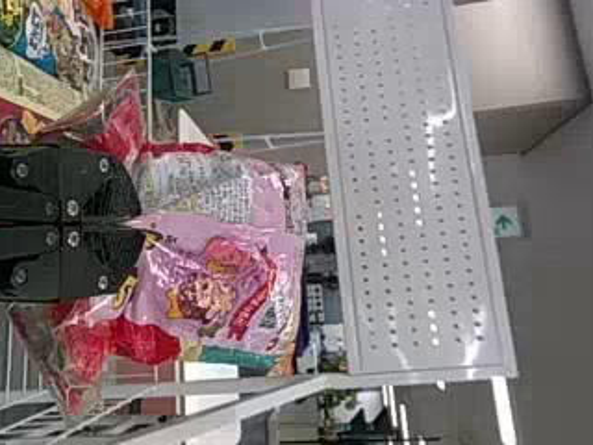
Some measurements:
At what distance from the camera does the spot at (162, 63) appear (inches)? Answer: 77.2 in
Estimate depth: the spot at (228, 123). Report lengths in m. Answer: 2.402 m
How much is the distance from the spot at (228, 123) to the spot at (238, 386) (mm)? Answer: 2096 mm
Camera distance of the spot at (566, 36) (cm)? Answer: 223.2 cm
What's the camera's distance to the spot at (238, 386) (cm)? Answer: 49.4 cm
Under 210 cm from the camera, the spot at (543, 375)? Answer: no
